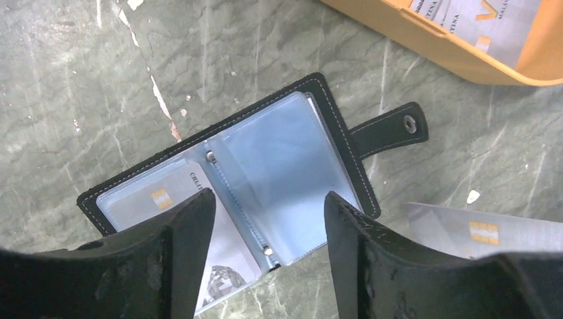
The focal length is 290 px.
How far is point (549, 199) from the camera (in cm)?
21.1
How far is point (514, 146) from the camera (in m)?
0.196
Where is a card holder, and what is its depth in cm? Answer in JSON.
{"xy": [278, 155], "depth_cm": 16.6}
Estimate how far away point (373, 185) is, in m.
0.191
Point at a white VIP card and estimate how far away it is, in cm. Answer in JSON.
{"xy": [489, 22], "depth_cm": 16.0}
